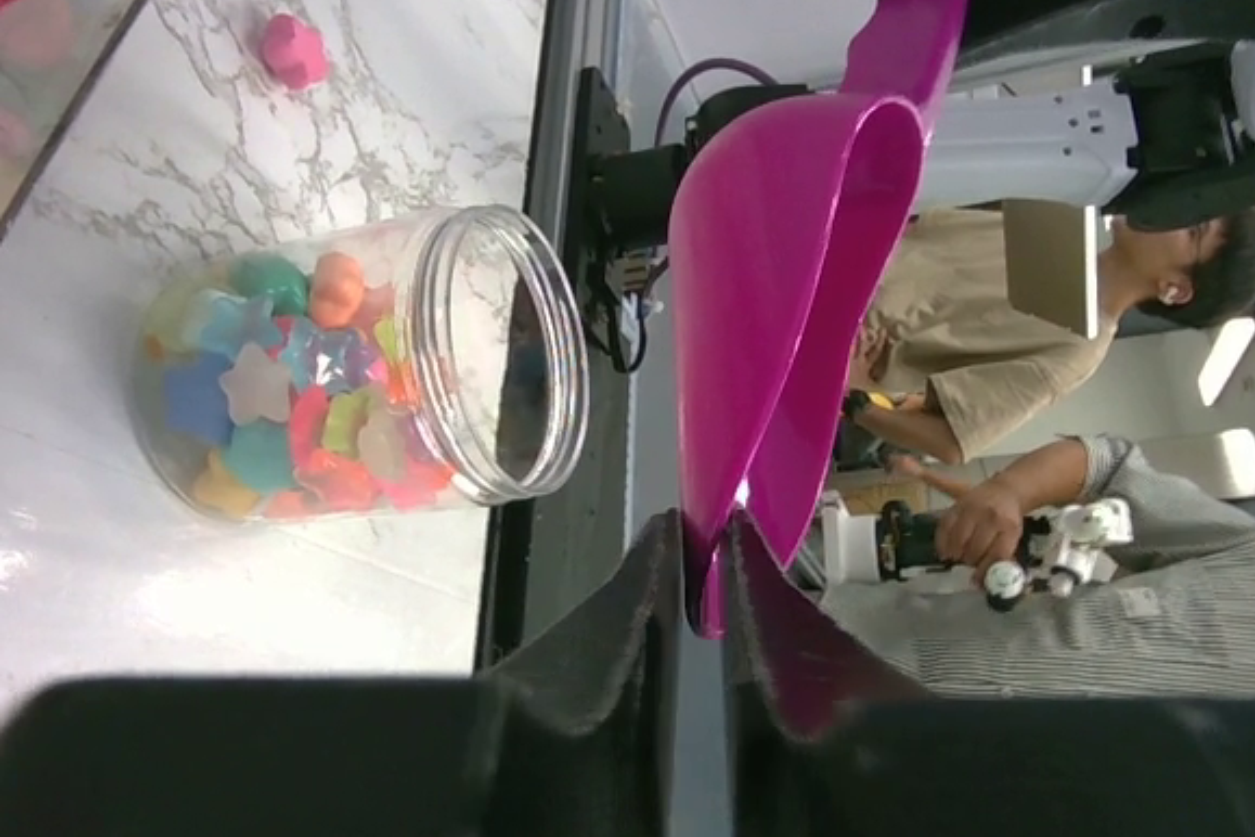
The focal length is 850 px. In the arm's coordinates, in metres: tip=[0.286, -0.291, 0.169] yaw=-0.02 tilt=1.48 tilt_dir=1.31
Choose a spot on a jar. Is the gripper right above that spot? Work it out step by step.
Jar: at (356, 361)
Going straight down, the gripper lands at: (47, 597)
Gap right in the image: about 0.020 m
Gap up in the image: about 0.063 m
Image right, in the arm's axes = (cos(yaw), sin(yaw)) = (cos(-0.02), sin(-0.02)) = (1.000, -0.020)
Image up, in the arm's axes = (-sin(yaw), cos(yaw)) = (0.020, 1.000)
Move = gap right * image right + gap up * image up = 0.020 * (1.000, -0.020) + 0.063 * (0.020, 1.000) = (0.021, 0.063) m
Goal = tip + move = (0.286, -0.291) + (0.021, 0.063) = (0.307, -0.228) m
Distance to move = sqrt(0.021^2 + 0.063^2) = 0.066 m
Lined up (within 0.02 m)? 0.066 >= 0.02, so no
